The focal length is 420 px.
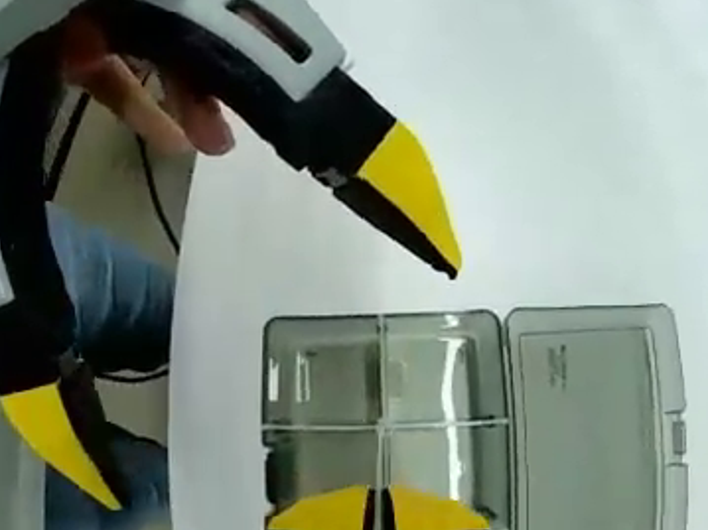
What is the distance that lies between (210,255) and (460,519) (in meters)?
0.236

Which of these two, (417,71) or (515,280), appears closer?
(515,280)

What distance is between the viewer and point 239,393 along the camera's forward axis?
0.235m

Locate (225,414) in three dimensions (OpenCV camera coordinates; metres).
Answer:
(-0.078, 0.089, 0.231)

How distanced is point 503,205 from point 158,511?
1.628 feet

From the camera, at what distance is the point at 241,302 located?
0.841ft

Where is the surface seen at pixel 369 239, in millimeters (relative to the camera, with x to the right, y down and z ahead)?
(10, -16, 264)

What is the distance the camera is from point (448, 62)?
1.051 ft

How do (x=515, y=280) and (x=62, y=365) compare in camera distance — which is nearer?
(x=62, y=365)

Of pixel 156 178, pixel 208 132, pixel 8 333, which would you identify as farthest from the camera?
pixel 156 178

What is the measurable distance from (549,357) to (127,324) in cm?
40.8

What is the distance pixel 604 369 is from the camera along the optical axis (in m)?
0.204

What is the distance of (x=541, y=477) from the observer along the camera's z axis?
0.191 m

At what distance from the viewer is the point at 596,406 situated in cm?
20.0

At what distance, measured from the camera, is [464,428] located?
0.216 m

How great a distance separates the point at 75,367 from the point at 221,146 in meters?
0.088

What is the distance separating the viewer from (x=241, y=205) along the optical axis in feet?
0.927

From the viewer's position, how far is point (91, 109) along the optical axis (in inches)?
56.61

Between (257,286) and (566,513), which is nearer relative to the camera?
(566,513)

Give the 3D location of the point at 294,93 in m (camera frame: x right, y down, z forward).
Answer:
(-0.014, -0.042, 0.094)

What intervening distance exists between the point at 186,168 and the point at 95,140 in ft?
1.706

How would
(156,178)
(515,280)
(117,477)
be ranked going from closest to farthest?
(117,477) → (515,280) → (156,178)

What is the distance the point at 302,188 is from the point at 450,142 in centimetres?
11.1
